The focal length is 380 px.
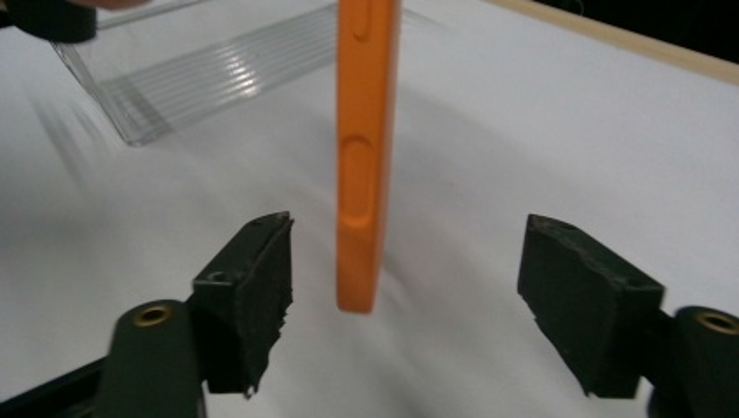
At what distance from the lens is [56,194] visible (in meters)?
0.22

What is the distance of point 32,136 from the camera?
0.848 ft

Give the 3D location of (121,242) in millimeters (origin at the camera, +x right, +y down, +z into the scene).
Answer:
(-130, 18, 198)

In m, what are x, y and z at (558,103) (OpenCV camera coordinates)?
(0.136, -0.076, 0.272)

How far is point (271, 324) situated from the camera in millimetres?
81

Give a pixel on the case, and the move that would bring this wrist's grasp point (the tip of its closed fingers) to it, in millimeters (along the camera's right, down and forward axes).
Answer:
(366, 157), offset (-9, -19, -22)

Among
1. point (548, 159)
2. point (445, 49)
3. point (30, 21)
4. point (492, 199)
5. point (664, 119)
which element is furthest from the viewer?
point (445, 49)

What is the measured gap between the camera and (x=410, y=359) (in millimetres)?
155

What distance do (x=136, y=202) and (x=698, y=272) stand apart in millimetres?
293

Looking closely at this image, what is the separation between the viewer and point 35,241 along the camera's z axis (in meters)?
0.20

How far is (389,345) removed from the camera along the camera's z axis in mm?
159

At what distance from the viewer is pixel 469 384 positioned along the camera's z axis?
0.15m

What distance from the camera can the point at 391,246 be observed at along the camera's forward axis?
192mm

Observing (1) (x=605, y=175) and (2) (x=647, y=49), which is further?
(2) (x=647, y=49)

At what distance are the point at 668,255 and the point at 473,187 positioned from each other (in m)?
0.10

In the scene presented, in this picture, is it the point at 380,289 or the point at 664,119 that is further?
the point at 664,119

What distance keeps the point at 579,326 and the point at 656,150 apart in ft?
0.72

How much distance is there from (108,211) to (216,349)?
189mm
